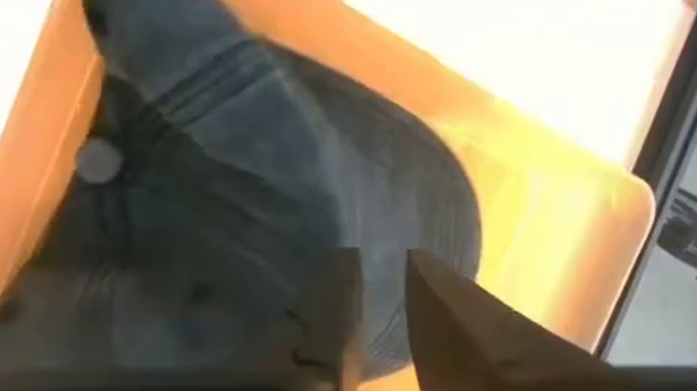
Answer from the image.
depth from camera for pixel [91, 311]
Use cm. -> 16.7cm
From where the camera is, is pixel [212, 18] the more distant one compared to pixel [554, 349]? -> yes
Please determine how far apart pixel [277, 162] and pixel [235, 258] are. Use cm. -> 4.5cm
